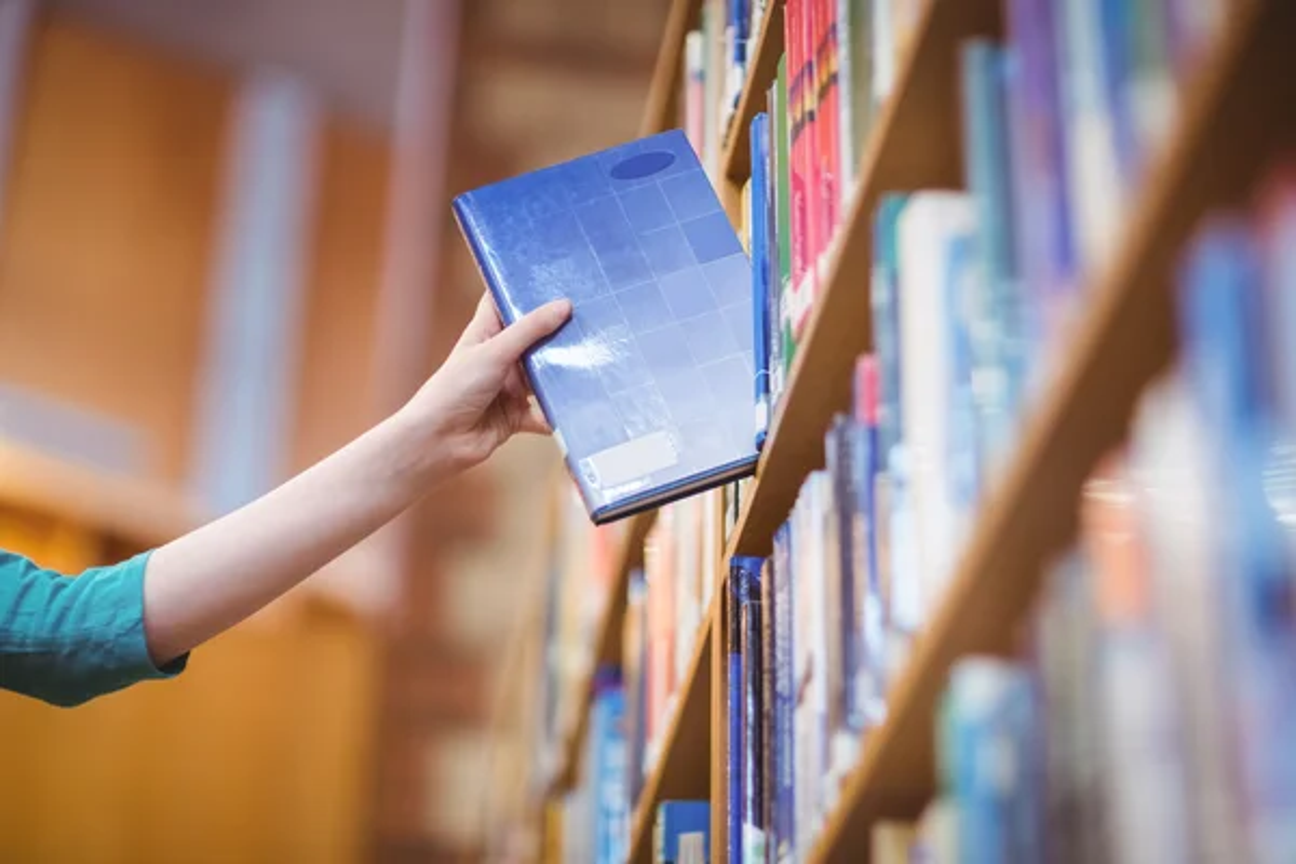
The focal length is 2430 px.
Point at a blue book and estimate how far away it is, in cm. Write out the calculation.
Position in the image: (992, 247)
Edges: (983, 39), (1001, 454)
Span in the image = sqrt((1001 - 983)**2 + (454 - 39)**2) = 415 px
True span ~ 24.0 cm
Distance from the camera = focal length * true span / span in the image = 2430 * 24.0 / 415 = 140.5 cm
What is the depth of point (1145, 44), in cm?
128.5
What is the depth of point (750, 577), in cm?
189.1
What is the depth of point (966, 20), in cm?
147.8
